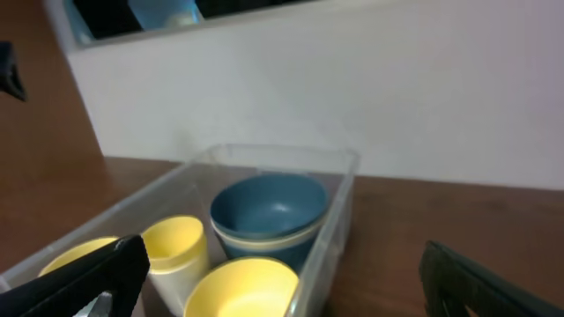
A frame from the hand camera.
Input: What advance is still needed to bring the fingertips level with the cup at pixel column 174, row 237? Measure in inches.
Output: Approx. 7.8 inches.
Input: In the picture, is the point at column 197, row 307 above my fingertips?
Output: No.
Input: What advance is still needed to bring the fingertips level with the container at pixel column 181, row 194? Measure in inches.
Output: Approx. 12.0 inches.
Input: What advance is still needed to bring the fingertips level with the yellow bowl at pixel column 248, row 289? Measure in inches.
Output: Approx. 6.5 inches.
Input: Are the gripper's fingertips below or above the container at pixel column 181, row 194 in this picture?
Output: Below.
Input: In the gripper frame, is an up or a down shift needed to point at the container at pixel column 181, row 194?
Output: Down.
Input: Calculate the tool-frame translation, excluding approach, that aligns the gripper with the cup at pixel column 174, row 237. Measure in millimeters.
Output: 126 millimeters to the left, 158 millimeters down.
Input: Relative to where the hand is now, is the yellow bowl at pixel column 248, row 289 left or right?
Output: Left.
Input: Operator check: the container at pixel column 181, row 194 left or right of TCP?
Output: Left.
